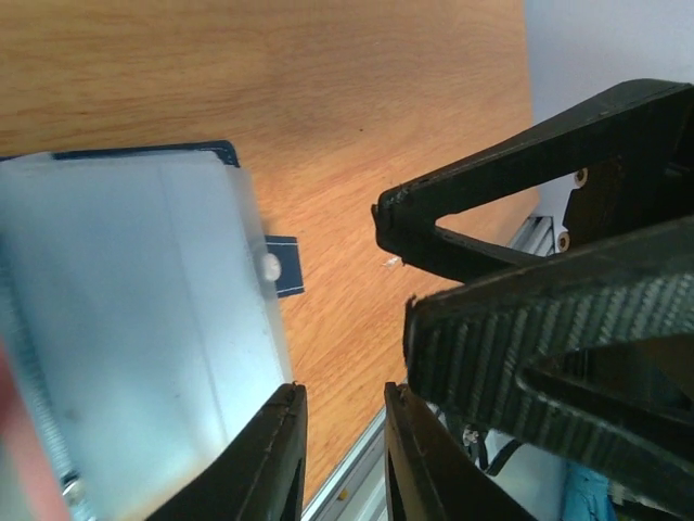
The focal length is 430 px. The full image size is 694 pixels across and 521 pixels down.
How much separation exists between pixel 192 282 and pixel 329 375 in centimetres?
10.9

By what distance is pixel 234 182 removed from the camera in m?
0.13

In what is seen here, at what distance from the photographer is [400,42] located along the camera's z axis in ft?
0.84

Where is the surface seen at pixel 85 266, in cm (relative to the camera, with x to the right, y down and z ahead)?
(-6.4, 0.2, 10.4)

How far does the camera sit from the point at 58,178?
0.10 metres

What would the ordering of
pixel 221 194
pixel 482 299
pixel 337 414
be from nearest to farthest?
pixel 482 299, pixel 221 194, pixel 337 414

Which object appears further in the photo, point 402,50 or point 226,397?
point 402,50

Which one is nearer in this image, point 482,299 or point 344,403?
point 482,299

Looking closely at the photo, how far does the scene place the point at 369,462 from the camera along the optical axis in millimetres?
245

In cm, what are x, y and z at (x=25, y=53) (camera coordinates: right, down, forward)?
(-8.0, -5.1, 10.5)

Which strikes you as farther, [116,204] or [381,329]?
[381,329]

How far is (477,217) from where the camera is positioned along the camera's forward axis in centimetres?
37.0

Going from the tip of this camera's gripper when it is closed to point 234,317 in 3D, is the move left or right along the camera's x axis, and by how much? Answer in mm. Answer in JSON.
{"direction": "left", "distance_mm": 32}

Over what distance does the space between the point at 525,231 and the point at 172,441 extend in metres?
0.50

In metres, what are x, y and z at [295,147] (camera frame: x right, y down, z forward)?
(-0.021, -0.048, 0.184)

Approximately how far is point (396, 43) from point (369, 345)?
0.18m

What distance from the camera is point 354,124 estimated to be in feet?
0.72

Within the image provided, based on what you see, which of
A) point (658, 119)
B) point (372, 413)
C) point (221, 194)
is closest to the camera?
point (658, 119)

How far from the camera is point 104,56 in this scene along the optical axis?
0.12 meters

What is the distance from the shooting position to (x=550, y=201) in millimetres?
596

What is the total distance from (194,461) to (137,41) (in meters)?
0.12

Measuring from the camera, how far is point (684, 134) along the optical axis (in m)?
0.10

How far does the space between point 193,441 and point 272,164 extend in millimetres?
106

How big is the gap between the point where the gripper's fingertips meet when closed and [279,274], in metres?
0.06

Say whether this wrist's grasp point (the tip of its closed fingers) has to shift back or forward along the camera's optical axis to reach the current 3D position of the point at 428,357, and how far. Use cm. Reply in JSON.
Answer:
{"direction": "back", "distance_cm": 3.7}

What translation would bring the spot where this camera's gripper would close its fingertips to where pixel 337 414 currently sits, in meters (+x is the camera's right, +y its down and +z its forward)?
(-0.004, 0.044, 0.116)

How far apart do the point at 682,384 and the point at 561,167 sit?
58 millimetres
